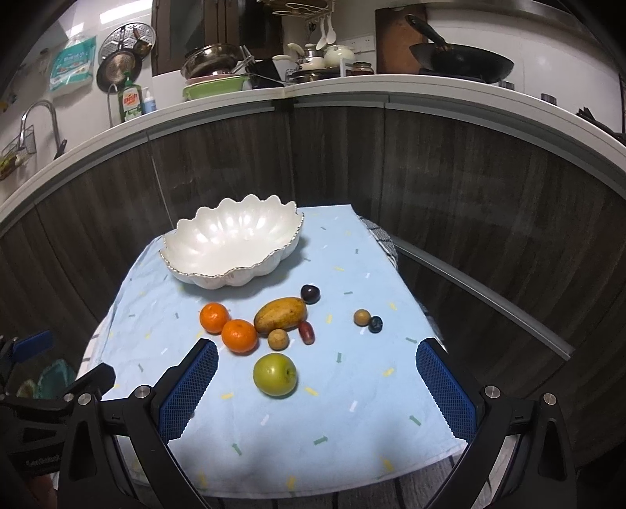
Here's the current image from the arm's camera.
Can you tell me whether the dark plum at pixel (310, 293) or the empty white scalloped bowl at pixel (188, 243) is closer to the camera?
The dark plum is the nearer one.

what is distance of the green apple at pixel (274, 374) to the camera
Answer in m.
Approximately 0.229 m.

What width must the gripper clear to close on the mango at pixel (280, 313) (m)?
0.042 m wide.

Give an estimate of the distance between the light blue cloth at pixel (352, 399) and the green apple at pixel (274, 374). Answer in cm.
Around 9.0 cm.

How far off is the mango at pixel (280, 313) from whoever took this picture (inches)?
The camera is 12.1 in from the mango at pixel (280, 313).

